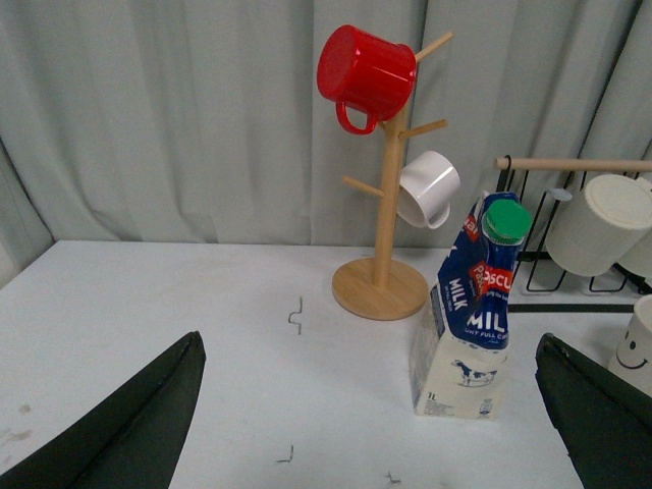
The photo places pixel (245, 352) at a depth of 44.5 centimeters.
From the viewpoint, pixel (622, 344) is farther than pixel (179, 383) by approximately 30.9 centimeters.
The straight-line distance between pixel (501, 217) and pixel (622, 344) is 23.7 centimeters.
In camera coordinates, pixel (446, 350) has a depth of 32.4 centimeters.
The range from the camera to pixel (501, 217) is 27.7 centimeters.
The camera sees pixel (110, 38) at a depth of 43.9 centimeters.
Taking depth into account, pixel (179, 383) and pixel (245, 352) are 37.3 centimeters apart.
